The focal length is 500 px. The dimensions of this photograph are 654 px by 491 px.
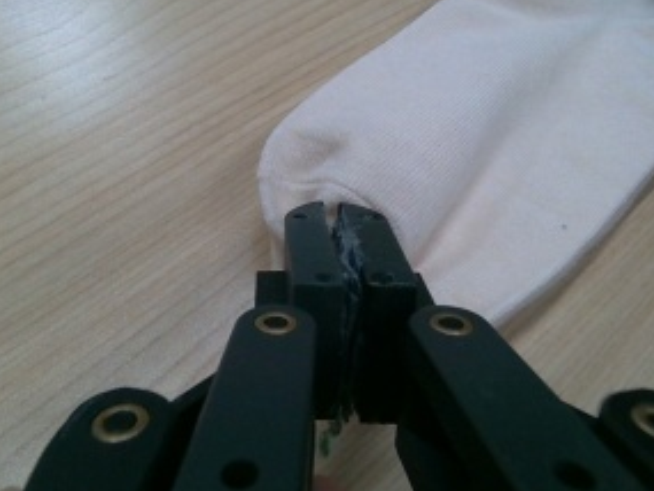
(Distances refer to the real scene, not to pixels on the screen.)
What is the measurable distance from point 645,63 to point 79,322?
178 millimetres

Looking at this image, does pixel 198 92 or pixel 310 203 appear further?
pixel 198 92

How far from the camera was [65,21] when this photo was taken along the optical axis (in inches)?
6.16

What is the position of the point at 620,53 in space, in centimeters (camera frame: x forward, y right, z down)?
(16.3, 9.2, -6.0)

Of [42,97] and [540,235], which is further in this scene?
[42,97]

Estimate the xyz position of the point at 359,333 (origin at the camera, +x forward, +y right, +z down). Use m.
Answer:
(0.083, 0.005, 0.014)

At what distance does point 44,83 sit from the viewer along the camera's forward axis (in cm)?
14.2

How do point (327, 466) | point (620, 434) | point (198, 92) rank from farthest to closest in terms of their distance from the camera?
point (198, 92)
point (327, 466)
point (620, 434)

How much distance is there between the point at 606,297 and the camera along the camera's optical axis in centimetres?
12.6

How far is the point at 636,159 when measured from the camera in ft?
0.446

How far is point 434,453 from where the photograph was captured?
0.069 metres

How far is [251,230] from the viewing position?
0.395 ft

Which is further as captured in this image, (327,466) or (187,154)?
(187,154)

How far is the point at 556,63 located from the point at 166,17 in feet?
0.409

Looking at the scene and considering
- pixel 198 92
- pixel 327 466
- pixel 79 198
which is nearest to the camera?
pixel 327 466

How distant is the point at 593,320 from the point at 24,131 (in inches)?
6.11

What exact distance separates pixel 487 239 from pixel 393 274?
4.1 cm

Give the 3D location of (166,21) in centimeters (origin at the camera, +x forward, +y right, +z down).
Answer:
(16.1, -5.4, -7.5)

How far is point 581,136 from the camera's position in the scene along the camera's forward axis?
139 mm

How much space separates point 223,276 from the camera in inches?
4.59

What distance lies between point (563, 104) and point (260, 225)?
9.4 centimetres

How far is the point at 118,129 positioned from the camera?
0.445 ft
